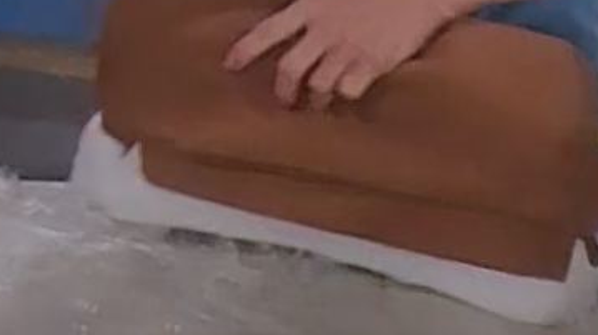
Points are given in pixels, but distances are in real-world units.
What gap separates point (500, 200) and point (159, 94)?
0.30m

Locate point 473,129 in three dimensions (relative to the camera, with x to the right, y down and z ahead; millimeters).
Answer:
(146, -32, 836)

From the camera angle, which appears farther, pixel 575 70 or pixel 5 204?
pixel 5 204

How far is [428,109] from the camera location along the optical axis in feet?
2.72

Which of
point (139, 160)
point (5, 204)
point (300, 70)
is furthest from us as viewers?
point (5, 204)

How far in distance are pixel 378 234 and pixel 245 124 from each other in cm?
15.2

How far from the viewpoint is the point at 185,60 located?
82.0 centimetres

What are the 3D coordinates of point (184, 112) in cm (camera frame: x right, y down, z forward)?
(-9.5, -4.6, 83.4)

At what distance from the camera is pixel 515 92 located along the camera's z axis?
2.691 ft

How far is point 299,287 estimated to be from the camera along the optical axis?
0.93 metres

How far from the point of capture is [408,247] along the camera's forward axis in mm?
876

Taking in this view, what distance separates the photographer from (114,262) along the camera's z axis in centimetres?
93.3

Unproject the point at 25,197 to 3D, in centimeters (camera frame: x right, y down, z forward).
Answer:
(-27.2, 3.0, 101.4)

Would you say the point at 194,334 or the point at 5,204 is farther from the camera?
the point at 5,204

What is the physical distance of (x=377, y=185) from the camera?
0.86 meters

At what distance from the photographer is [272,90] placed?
32.27 inches

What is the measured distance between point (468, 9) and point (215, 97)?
0.723 feet

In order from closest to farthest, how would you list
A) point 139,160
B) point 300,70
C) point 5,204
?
1. point 300,70
2. point 139,160
3. point 5,204

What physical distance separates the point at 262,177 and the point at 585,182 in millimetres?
273

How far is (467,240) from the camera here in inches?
33.90

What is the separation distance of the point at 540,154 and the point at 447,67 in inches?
4.41

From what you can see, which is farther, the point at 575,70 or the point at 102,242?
the point at 102,242

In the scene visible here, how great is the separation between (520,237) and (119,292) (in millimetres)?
357
